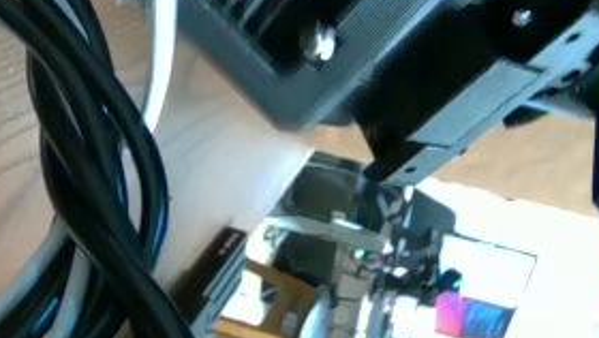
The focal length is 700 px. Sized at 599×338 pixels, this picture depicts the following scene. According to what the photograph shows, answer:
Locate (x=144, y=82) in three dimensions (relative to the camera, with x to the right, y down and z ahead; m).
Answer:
(-0.094, -0.052, 0.410)

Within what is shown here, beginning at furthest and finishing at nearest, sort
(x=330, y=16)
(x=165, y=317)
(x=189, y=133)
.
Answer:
(x=189, y=133), (x=330, y=16), (x=165, y=317)

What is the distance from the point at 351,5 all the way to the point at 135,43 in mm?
283

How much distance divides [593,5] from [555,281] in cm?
327.5

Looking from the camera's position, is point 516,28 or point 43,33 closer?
point 43,33

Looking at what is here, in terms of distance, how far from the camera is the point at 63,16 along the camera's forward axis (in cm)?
10.2

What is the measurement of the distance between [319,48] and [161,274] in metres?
0.424

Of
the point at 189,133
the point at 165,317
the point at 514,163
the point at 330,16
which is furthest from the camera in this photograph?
the point at 514,163

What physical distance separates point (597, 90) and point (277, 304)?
2122 millimetres

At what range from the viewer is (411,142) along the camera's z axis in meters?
0.152

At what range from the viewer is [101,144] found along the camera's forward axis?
0.339 ft

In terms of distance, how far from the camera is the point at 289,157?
84.5 cm

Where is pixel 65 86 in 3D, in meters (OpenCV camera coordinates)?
(-0.035, -0.012, 0.101)

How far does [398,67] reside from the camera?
146 mm

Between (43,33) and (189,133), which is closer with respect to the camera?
(43,33)

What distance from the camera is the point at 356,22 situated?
0.128 metres

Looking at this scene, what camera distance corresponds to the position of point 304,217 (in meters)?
3.164

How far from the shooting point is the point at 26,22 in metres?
0.101

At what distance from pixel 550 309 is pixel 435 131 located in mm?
3304

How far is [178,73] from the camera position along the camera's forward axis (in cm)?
45.6

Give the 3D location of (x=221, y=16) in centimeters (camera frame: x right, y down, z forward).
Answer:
(-1.4, -2.8, 12.5)

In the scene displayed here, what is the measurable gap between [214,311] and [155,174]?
51.4 centimetres
